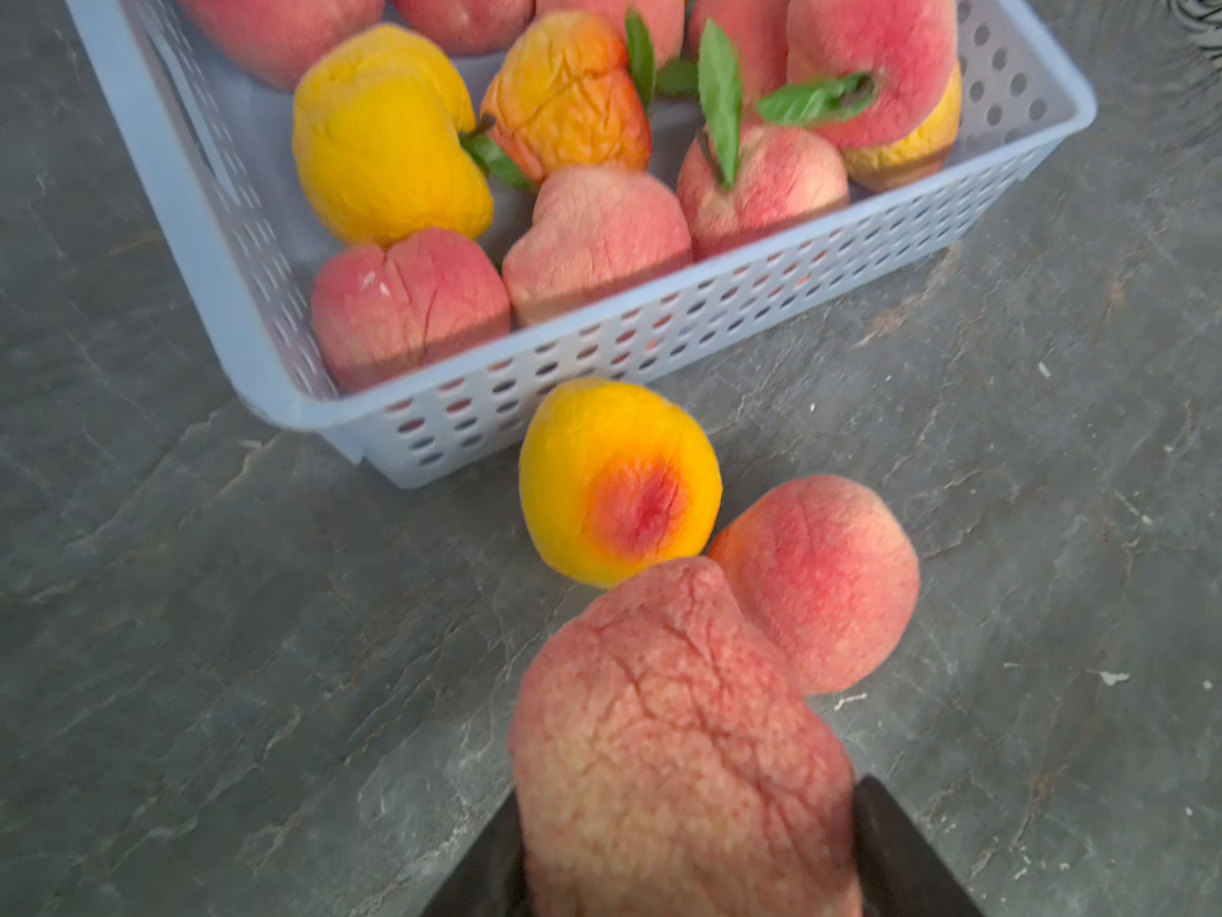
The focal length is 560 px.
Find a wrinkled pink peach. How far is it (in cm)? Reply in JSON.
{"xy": [681, 769], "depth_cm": 7.5}
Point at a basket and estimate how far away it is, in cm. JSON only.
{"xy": [221, 211], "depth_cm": 15.3}
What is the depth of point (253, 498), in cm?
20.2
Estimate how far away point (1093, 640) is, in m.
0.266
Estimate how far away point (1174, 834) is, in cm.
24.6
